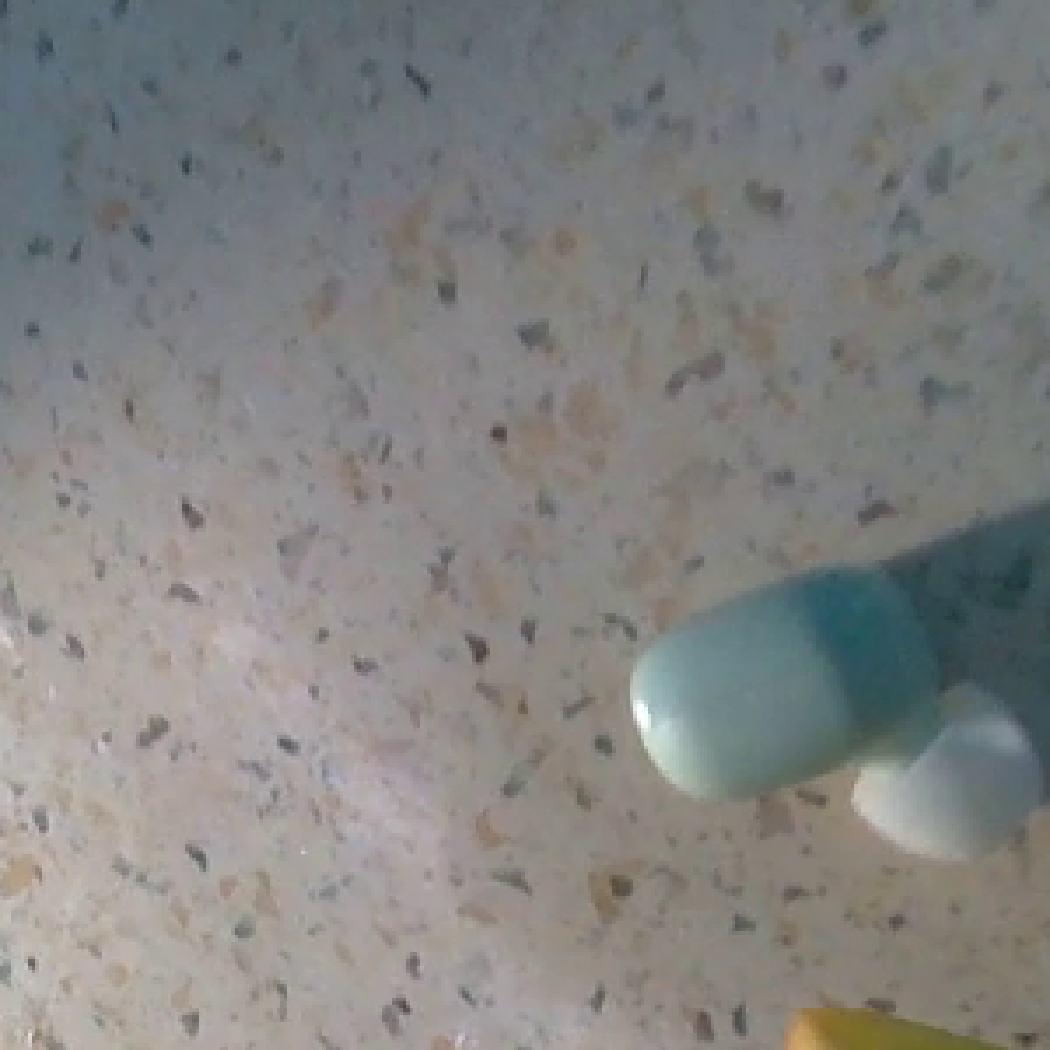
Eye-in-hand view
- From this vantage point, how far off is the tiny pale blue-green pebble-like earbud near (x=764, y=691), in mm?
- 101 millimeters
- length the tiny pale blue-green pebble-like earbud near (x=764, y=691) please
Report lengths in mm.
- 22 millimeters
